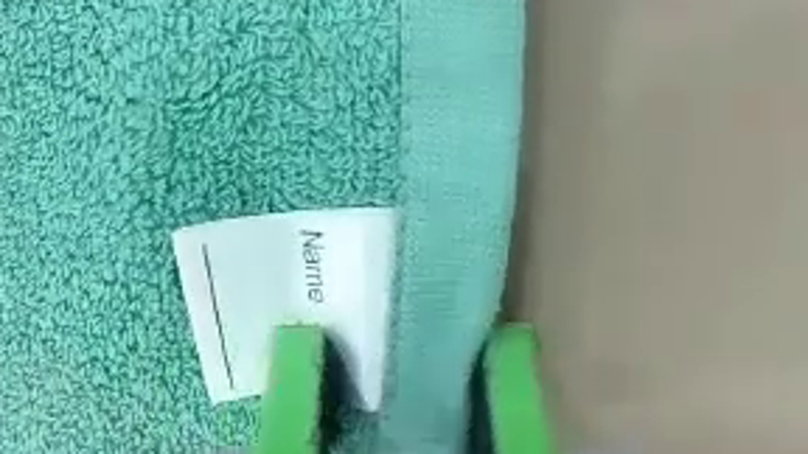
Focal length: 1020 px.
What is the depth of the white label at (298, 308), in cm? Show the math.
Physical span: about 2.9 cm
Opposite edges: (189, 308), (388, 308)
Span in pixels = 388 - 189 = 199 px
Distance from the camera = focal length * physical span / span in pixels = 1020 * 2.9 / 199 = 14.9 cm
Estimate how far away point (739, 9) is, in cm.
13.5
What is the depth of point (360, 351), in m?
0.140
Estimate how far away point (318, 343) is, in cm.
13.6
